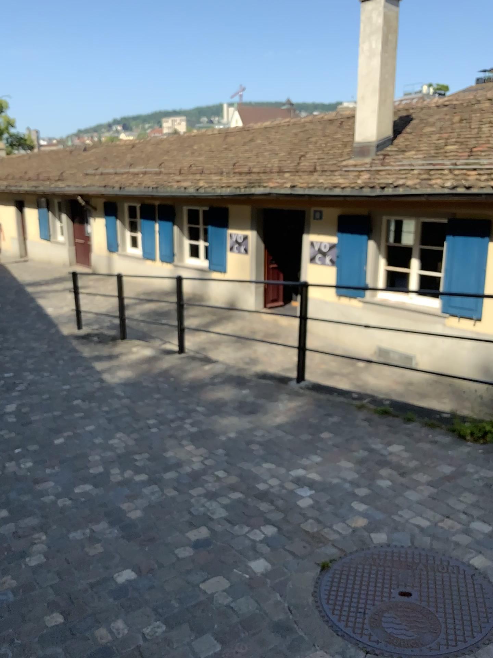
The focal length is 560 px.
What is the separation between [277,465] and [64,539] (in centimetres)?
137

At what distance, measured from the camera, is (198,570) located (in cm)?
249

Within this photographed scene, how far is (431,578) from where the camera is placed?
2.34 meters

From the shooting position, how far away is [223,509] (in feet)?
10.0

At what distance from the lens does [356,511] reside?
115 inches

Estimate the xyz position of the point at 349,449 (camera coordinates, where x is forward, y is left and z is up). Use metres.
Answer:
(3.76, -0.69, -0.83)

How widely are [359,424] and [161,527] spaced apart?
189 centimetres

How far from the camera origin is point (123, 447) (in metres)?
4.02

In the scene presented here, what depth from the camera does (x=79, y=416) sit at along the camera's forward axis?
4.75m

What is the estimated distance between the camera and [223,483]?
3.37 m

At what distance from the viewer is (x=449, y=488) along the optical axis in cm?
312

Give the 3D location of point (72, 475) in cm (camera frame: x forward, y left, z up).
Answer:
(358, 113, -96)

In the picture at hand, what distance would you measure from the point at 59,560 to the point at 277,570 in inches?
41.2

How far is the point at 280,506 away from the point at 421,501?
30.0 inches

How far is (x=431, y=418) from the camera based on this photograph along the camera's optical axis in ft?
13.7

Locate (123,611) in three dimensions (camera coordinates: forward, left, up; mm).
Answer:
(2248, 503, -1151)
